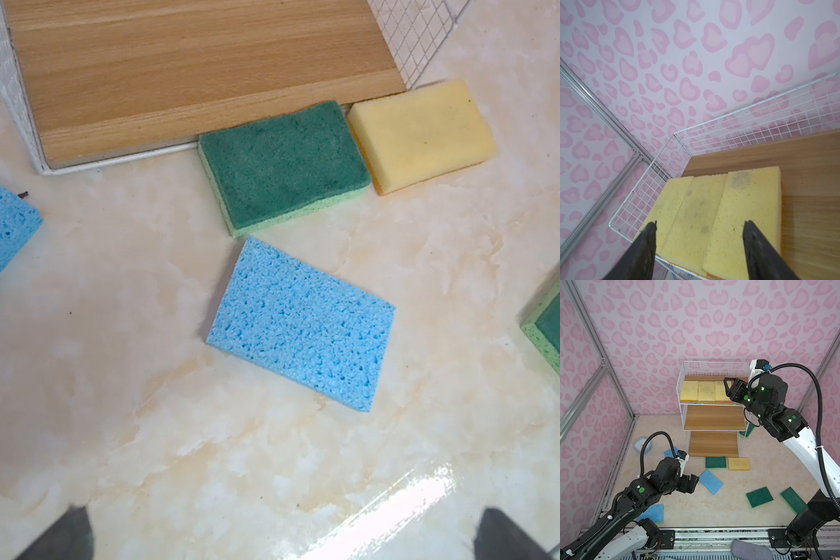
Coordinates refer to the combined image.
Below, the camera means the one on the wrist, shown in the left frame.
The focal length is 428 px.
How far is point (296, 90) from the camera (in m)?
0.341
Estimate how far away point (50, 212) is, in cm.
28.3
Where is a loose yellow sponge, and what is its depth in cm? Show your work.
Position in the image: (424, 134)
Edges: (408, 90), (437, 177)
Size in the image = sqrt((437 - 408)^2 + (177 - 90)^2) = 92 px
Real size: about 7.3 cm
Distance = focal length * real size / size in the image = 428 * 7.3 / 92 = 34.0 cm
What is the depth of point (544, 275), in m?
0.369
